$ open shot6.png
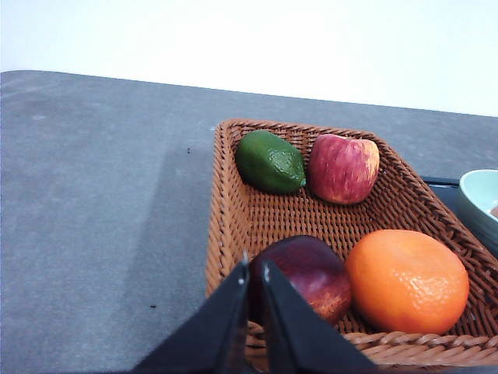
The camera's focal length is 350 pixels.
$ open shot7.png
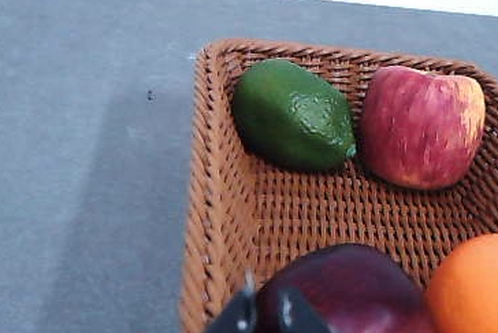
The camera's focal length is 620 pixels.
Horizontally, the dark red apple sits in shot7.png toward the right.
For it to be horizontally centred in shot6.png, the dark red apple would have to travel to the left.
